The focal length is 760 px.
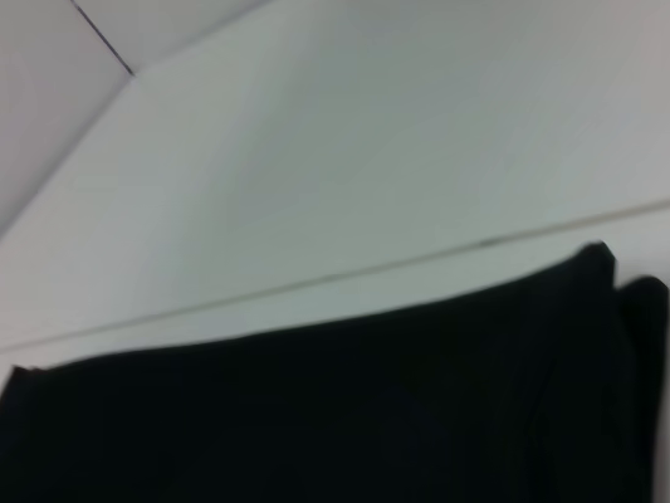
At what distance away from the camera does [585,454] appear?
0.955 feet

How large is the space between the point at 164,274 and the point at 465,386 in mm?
343

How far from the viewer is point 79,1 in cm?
112.2

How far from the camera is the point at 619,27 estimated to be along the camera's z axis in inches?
20.39

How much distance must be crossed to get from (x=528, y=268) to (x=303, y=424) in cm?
14.2

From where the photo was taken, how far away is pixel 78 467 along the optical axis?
1.600 ft

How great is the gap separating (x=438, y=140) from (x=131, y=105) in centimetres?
66.2

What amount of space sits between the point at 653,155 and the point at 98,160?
743 millimetres

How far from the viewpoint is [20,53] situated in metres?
1.051

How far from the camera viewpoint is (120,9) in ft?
3.662

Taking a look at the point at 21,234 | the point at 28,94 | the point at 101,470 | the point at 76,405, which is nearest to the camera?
the point at 101,470

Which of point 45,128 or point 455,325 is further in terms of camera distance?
point 45,128

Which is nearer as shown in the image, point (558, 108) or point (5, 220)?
point (558, 108)

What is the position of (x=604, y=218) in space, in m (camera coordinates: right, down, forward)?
(0.136, -0.017, 0.391)

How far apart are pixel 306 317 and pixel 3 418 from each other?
0.904 feet

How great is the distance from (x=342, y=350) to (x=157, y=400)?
0.470 feet

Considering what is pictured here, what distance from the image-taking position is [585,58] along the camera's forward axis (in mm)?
512

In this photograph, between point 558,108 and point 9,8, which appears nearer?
point 558,108

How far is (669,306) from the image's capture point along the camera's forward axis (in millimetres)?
330

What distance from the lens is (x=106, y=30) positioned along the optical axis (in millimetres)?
1150

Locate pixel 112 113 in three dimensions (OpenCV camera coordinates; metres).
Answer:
(-0.322, -0.200, 1.107)

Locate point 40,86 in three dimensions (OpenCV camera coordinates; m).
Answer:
(-0.411, -0.231, 1.069)

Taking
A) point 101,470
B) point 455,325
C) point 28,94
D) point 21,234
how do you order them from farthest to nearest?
point 28,94 → point 21,234 → point 101,470 → point 455,325
